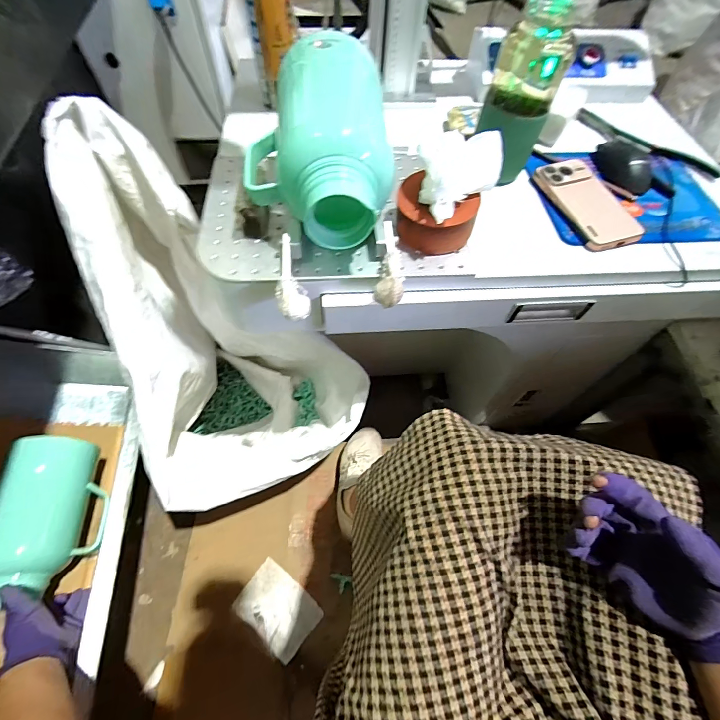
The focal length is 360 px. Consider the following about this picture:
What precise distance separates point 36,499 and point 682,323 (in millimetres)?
1037

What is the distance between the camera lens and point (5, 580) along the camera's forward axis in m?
0.527

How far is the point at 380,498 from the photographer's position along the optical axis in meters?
0.479

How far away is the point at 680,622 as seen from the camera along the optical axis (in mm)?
313

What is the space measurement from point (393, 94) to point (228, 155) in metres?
0.311

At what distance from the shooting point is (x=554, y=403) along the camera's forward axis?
37.72 inches

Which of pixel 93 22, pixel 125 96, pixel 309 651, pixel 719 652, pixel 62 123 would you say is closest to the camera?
pixel 719 652

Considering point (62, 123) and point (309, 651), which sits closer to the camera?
point (62, 123)

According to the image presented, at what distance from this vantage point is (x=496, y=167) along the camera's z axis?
0.413 m

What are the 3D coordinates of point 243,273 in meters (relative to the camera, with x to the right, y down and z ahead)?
(-0.138, -0.102, 0.432)

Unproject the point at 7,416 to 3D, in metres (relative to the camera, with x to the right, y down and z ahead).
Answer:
(-0.638, 0.103, 0.660)

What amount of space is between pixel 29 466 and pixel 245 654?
536 mm

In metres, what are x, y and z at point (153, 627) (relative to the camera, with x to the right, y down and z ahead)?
(-0.401, 0.519, 0.708)

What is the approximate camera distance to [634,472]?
0.394 meters

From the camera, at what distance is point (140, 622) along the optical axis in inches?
27.96

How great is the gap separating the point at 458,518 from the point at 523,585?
11.3 cm

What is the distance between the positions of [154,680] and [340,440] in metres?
0.556

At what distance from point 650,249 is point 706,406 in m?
0.242

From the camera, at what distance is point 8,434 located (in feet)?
2.171

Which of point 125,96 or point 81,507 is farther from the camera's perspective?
point 125,96

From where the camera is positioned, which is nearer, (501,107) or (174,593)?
(501,107)

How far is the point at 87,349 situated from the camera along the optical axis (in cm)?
68.4

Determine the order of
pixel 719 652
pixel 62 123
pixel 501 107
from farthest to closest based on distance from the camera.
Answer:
pixel 62 123
pixel 501 107
pixel 719 652
